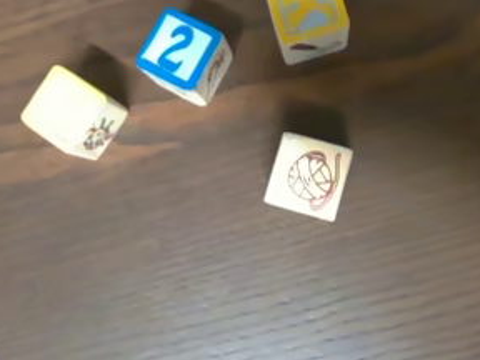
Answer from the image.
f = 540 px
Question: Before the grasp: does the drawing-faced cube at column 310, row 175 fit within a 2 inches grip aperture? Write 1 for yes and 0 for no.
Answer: 1

